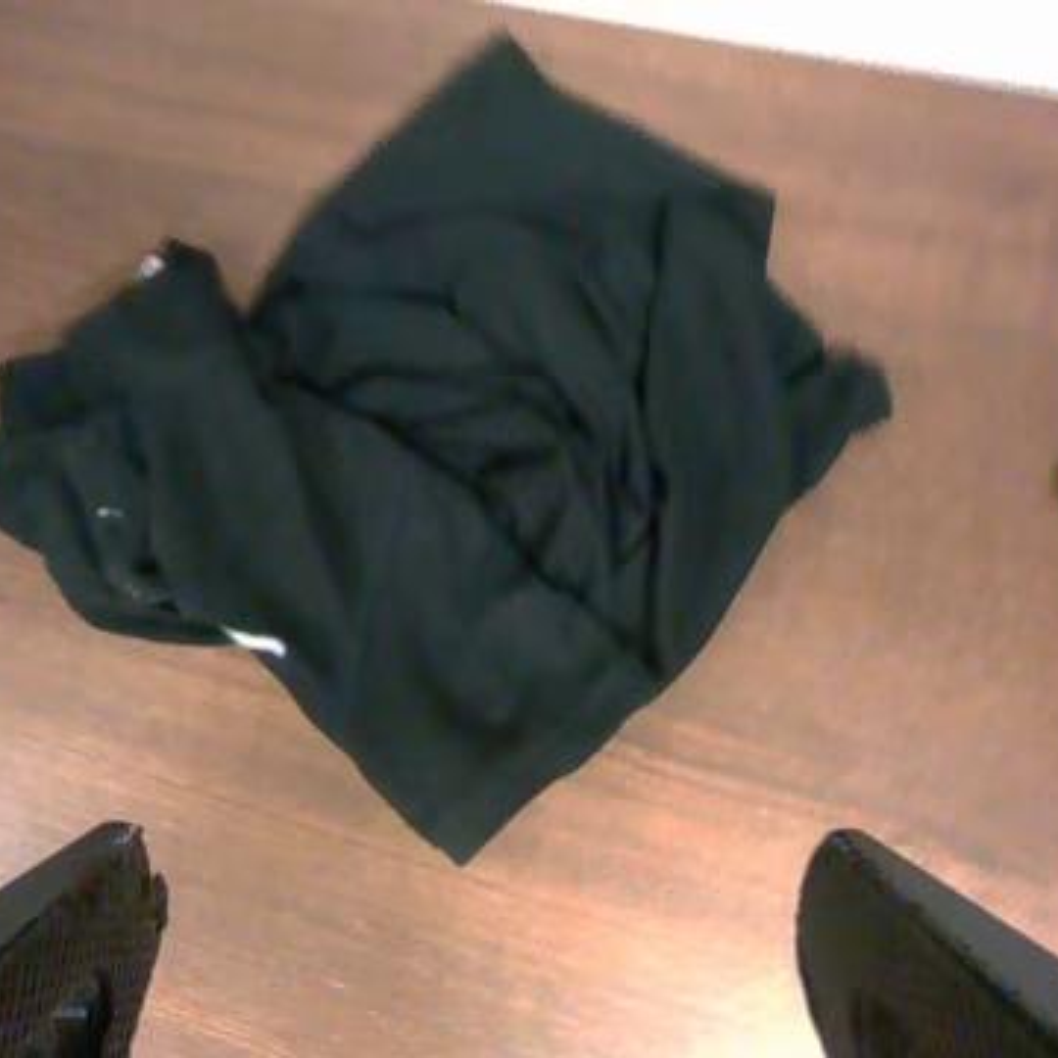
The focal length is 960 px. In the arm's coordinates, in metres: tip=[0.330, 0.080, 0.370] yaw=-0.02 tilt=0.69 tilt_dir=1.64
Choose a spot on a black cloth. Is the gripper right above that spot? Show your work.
Black cloth: pixel (442, 471)
Where the gripper would land: (535, 803)
Error right in the picture ≈ -0.045 m
Error up in the picture ≈ 0.160 m
Picture right, in the arm's axes = (cos(yaw), sin(yaw)) = (cos(-0.02), sin(-0.02)) = (1.000, -0.020)
Picture up, in the arm's axes = (-sin(yaw), cos(yaw)) = (0.020, 1.000)
Move = error right × picture right + error up × picture up = -0.045 × (1.000, -0.020) + 0.160 × (0.020, 1.000) = (-0.042, 0.161) m
Goal = tip + move = (0.330, 0.080) + (-0.042, 0.161) = (0.288, 0.241) m
Distance to move = √((-0.042)² + 0.161²) = 0.166 m
Lined up (within 0.02 m)? 0.166 ≥ 0.02, so no
